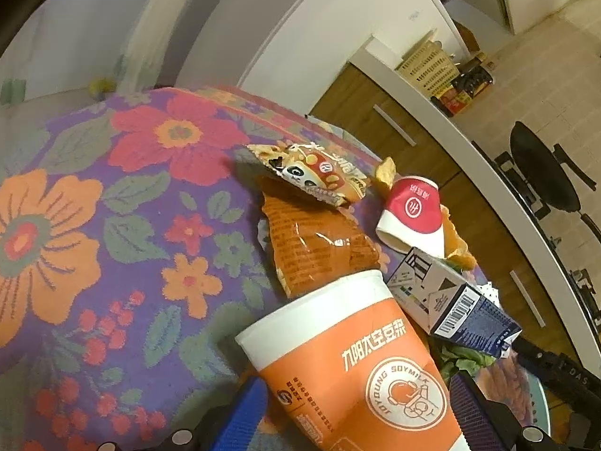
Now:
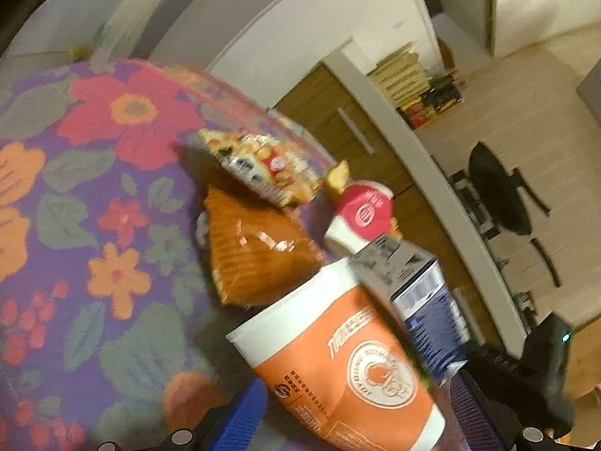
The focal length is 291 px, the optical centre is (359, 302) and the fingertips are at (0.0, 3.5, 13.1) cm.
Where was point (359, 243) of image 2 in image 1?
[411, 235]
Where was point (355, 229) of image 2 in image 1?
[405, 221]
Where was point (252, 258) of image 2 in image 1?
[311, 256]
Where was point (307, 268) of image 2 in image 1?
[363, 261]
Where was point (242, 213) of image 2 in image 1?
[300, 216]
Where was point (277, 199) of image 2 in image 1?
[332, 200]
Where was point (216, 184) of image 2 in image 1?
[272, 192]
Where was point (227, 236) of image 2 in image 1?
[285, 238]
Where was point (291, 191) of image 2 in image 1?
[342, 192]
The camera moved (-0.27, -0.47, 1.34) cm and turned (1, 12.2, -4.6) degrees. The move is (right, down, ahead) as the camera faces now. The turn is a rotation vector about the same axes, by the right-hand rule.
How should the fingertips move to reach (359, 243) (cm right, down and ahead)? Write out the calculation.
Same point in image 1: (411, 235)
Lens distortion: small
Without the rotation = (411, 235) rotated by (-1, -12.2, 4.6) degrees = (353, 243)
Parallax in x = 353 - 359 = -6 px, too small to triangulate
Depth ≈ 26.6 cm
Right of the camera = (x - centre x) * depth / focal length = (359 - 359) * 26.6 / 291 = 0.0 cm
Down from the camera = (y - centre y) * depth / focal length = (243 - 302) * 26.6 / 291 = -5.4 cm
From the fingertips = (right, down, depth) - fingertips = (0.0, -5.4, 26.6) - (0.0, 3.5, 13.1) = (0.0, -8.9, 13.5) cm
Is that point where the fingertips would close? no
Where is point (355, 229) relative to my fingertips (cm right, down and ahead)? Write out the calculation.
Same point in image 1: (405, 221)
Lens distortion: small
Without the rotation = (405, 221) rotated by (-1, -12.2, 4.6) degrees = (349, 229)
Parallax in x = 349 - 355 = -6 px, too small to triangulate
Depth ≈ 26.0 cm
Right of the camera ≈ -0.4 cm
Down from the camera ≈ -6.7 cm
From the fingertips = (right, down, depth) - fingertips = (-0.4, -6.7, 26.0) - (0.0, 3.5, 13.1) = (-0.4, -10.2, 12.9) cm
Is that point where the fingertips would close? no
